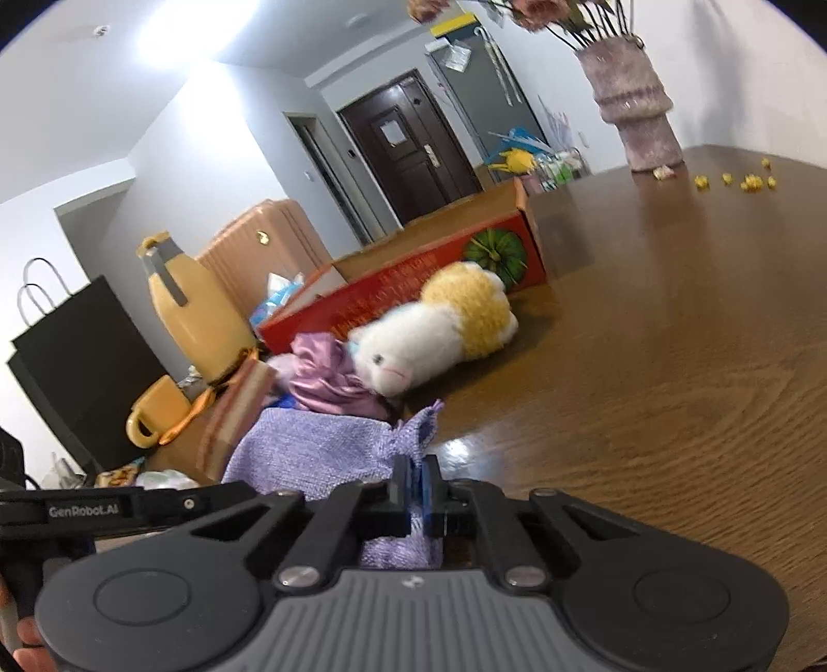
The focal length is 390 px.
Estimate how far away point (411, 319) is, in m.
0.256
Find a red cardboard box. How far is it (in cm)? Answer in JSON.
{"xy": [486, 229], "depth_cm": 30.5}
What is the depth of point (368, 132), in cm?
417.4
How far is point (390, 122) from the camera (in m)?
4.066
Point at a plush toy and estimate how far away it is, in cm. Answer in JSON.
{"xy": [460, 318], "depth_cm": 24.6}
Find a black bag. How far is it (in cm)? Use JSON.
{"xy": [104, 374], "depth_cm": 53.2}
